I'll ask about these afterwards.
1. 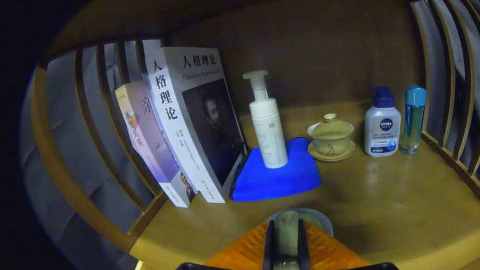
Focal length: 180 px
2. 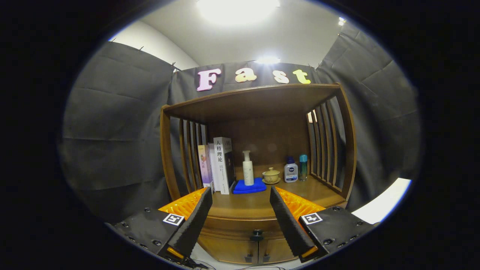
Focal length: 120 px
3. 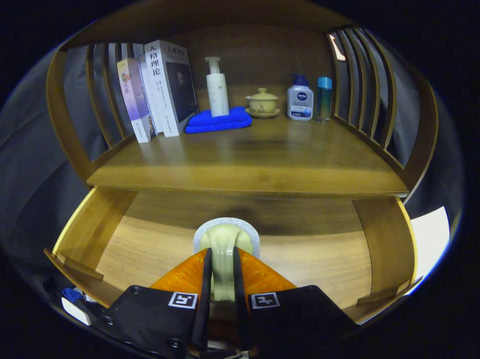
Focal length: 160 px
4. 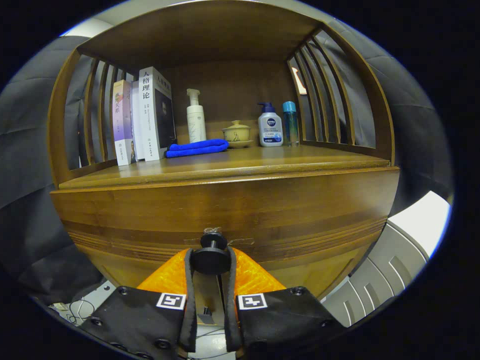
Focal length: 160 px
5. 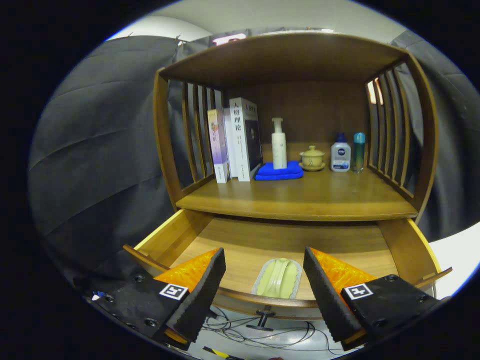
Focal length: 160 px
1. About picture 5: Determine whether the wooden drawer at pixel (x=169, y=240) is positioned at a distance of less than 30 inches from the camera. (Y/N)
Y
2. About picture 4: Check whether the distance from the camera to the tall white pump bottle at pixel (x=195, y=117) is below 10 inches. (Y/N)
N
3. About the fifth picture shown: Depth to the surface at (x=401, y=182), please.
9.1 inches
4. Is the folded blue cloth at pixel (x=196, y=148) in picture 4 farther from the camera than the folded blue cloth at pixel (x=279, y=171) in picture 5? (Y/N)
N
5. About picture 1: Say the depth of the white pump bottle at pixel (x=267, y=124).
10.6 inches
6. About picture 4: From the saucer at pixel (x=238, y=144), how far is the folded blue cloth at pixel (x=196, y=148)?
4.4 inches
